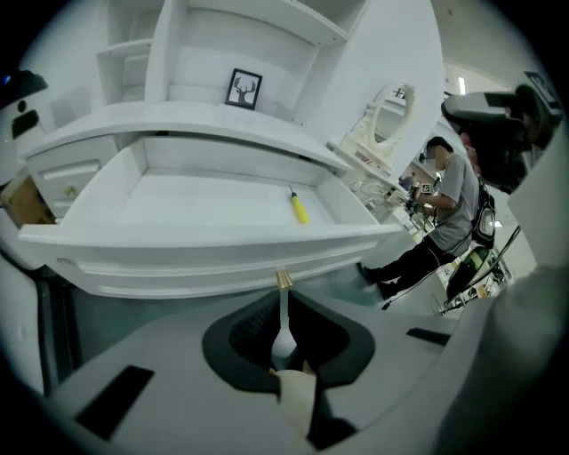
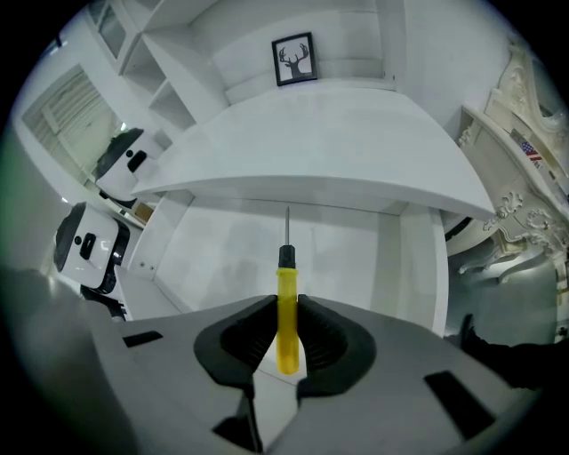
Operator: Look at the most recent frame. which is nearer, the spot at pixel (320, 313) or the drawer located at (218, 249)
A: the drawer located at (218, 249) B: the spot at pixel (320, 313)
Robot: B
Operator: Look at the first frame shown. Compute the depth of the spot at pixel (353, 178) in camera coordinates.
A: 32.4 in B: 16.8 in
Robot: A
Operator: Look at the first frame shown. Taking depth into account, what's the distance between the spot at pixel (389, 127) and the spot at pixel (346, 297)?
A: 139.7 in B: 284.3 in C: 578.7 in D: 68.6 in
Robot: D
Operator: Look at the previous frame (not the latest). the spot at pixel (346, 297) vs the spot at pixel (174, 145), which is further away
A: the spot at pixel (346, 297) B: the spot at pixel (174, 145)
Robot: A
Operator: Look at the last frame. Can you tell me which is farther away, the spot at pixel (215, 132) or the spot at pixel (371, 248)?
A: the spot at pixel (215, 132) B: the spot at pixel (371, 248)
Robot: A
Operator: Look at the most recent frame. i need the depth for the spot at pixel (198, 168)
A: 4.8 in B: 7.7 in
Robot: B
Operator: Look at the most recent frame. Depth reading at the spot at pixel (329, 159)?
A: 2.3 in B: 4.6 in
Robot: B
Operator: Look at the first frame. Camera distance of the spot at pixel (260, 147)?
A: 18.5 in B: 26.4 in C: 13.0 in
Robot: C
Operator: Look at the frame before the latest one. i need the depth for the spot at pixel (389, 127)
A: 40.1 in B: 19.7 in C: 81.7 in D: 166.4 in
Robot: A
